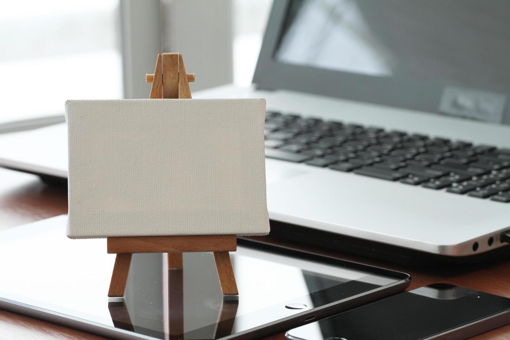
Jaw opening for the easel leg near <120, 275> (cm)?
0.8 cm
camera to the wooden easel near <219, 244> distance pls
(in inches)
19.5 in
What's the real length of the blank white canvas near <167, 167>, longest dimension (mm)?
91 mm
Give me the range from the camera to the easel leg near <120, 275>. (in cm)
49.7 cm
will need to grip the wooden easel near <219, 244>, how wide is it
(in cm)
6.1 cm
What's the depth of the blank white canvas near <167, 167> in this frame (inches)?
19.2 in
